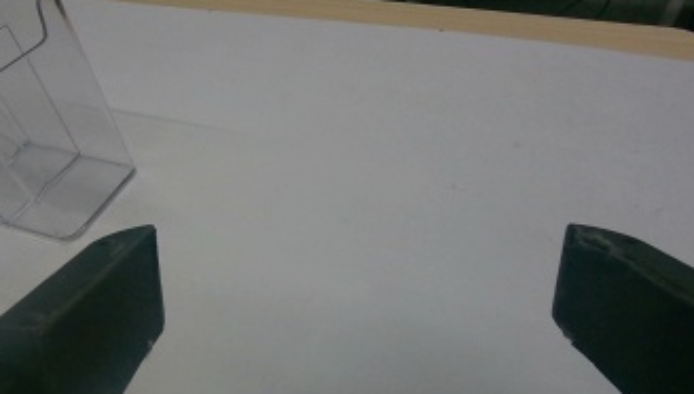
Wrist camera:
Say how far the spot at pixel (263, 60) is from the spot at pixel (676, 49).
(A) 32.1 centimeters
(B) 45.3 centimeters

A

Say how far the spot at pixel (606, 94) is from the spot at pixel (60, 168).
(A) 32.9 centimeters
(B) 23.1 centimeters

A

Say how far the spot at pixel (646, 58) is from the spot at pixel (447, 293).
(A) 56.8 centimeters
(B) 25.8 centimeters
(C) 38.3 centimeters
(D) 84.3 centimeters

B

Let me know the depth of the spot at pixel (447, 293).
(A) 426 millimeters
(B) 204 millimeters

B

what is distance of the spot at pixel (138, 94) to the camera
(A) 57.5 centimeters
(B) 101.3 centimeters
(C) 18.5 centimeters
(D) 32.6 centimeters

D

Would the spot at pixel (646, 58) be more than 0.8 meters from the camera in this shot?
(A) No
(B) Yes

A

